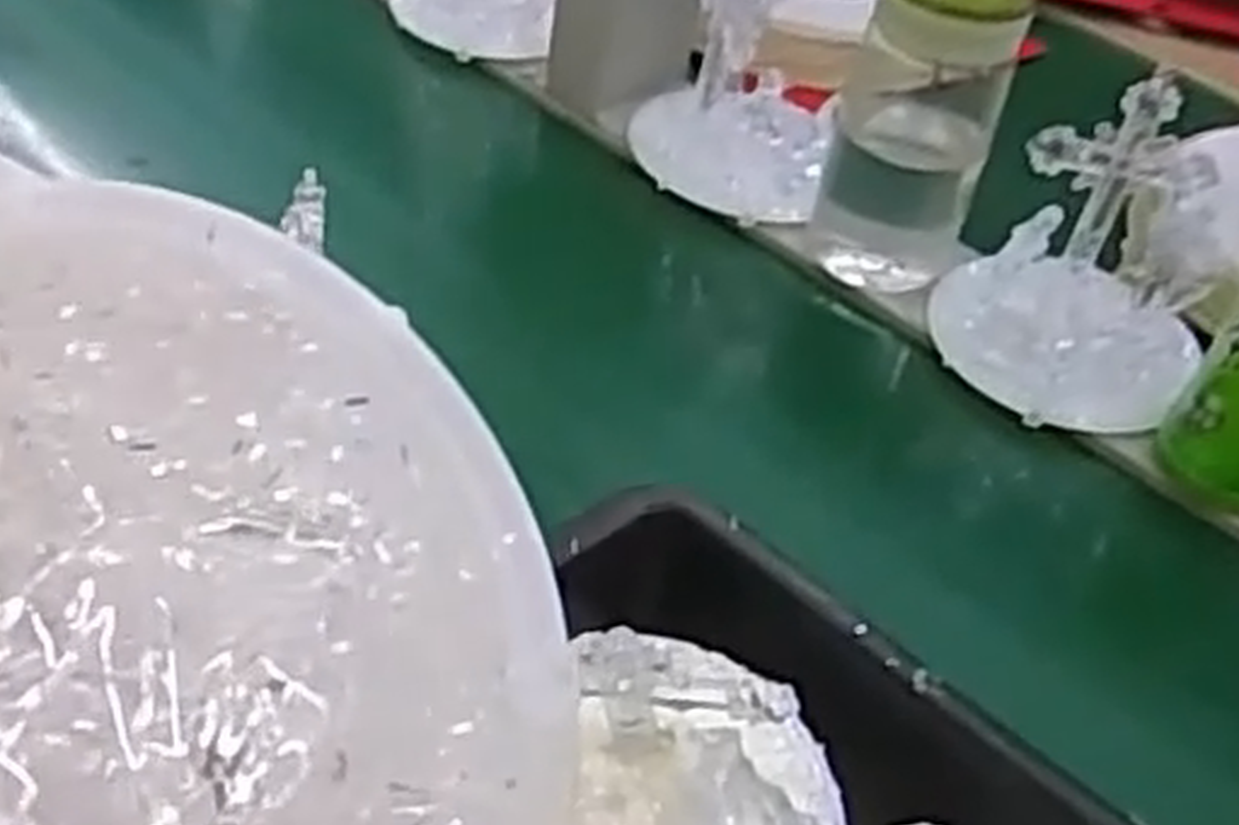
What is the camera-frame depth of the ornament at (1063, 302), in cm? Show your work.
Edges: (1138, 81), (1138, 437)
Physical size across the line of sight ≈ 16.7 cm
Size in pixels = 437 − 81 = 356 px
Focal length ≈ 1510 px
Depth = focal length × physical size ÷ size in pixels = 1510 × 16.7 ÷ 356 = 70.8 cm
